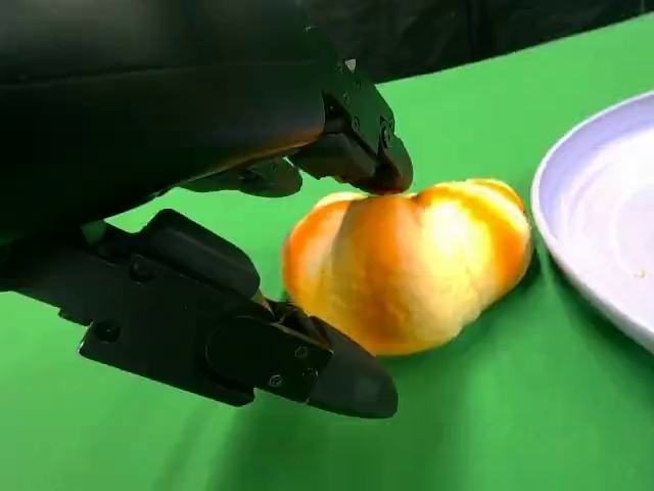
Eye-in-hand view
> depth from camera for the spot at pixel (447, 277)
roughly 143 mm
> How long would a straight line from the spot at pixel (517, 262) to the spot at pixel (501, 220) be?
roughly 18 mm
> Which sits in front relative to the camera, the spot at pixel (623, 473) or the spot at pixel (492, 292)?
the spot at pixel (623, 473)
